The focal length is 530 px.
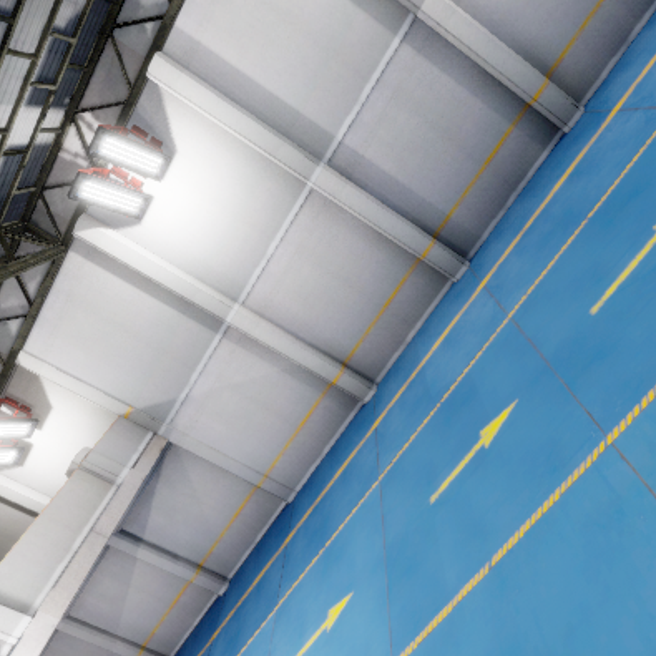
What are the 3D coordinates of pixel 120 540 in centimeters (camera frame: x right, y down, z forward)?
(-597, 620, 1586)

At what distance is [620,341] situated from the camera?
6.01m

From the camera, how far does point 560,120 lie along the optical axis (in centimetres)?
1106

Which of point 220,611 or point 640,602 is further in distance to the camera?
point 220,611

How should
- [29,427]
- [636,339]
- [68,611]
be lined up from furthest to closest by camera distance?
[68,611] > [29,427] > [636,339]

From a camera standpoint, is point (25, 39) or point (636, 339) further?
point (25, 39)

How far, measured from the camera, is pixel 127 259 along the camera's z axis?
1266 cm

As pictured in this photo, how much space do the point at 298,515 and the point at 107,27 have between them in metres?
11.8

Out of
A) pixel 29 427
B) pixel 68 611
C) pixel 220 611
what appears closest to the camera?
pixel 29 427

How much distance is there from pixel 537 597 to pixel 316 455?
32.1ft

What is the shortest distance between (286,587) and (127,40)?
12.0 m

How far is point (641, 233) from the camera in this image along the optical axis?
6.77m

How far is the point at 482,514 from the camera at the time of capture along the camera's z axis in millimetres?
6641

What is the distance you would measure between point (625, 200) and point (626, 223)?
0.59 meters

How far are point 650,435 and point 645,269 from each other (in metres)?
2.40

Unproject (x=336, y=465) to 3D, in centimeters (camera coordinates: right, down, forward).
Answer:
(26, 343, 1317)

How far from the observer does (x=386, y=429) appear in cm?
1141

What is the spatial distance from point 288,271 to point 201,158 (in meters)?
3.10

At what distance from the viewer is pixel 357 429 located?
1319cm

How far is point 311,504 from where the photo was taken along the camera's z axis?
43.7 ft

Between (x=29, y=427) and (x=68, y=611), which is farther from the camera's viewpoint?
(x=68, y=611)

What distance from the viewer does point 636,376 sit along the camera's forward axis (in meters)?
5.46

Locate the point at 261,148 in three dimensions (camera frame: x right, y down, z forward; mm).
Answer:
(-1372, -3850, 11634)
